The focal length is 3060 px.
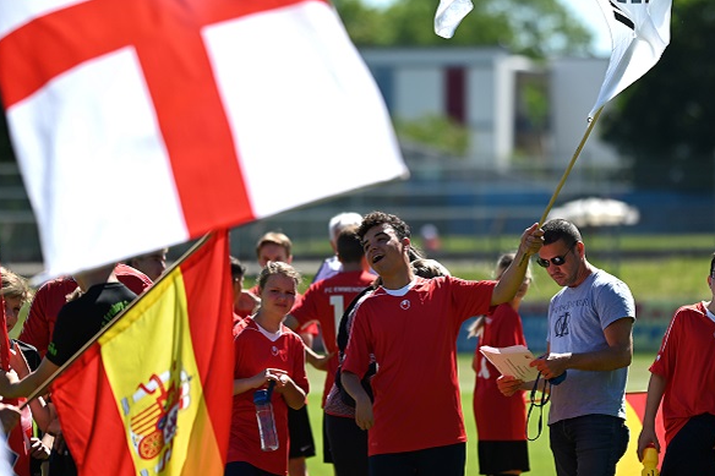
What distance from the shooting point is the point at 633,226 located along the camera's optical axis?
70431 millimetres

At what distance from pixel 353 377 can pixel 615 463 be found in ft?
5.00

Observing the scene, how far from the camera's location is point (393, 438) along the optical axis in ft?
47.4

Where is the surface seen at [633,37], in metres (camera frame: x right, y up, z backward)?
(1.26, 0.92, -13.99)

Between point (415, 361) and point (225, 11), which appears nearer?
point (225, 11)

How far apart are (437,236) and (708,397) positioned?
56463 mm

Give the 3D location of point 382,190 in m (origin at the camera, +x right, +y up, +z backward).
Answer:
(0.59, 1.13, -72.44)

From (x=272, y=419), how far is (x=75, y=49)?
6.33 metres

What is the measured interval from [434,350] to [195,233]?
4.72 meters

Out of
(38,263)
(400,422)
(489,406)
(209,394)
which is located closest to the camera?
(209,394)

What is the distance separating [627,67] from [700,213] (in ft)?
180

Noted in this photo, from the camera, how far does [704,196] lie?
227 feet

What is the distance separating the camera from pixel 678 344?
16121 millimetres

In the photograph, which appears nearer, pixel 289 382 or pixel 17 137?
pixel 17 137

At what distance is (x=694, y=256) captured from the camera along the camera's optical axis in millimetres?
67865

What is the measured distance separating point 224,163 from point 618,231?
2100 inches

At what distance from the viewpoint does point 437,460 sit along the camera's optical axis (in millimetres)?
14457

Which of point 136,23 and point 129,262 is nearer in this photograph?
point 136,23

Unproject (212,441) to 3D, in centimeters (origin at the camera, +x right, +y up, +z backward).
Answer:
(-54, -76, -1137)

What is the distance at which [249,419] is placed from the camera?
53.9 feet

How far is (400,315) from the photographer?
1456cm

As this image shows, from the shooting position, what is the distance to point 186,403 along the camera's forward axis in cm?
1131

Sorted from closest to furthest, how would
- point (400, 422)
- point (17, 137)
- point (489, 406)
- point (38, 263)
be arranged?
point (17, 137) < point (400, 422) < point (489, 406) < point (38, 263)
